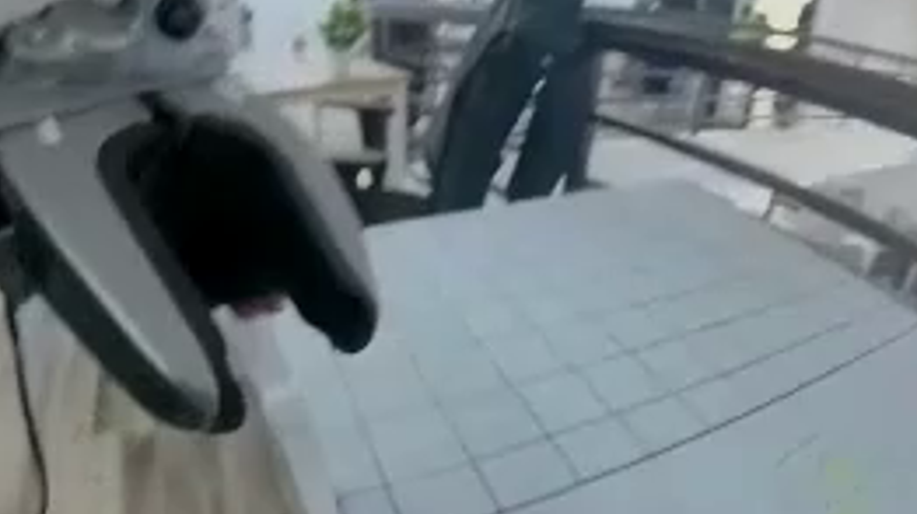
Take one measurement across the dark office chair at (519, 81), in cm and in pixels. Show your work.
Real size ≈ 30.4 cm
Opposite edges: (455, 73), (597, 91)
Size in the image = √((597 − 455)² + (91 − 73)²) = 143 px
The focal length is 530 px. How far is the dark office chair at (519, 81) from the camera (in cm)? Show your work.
Distance from the camera = focal length × real size ÷ size in the image = 530 × 30.4 ÷ 143 = 112.7 cm
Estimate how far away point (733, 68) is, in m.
0.83
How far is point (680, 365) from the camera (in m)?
0.47
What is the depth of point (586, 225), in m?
0.73
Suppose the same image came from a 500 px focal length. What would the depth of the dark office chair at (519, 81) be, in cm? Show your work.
Distance from the camera = focal length × real size ÷ size in the image = 500 × 30.4 ÷ 143 = 106.3 cm
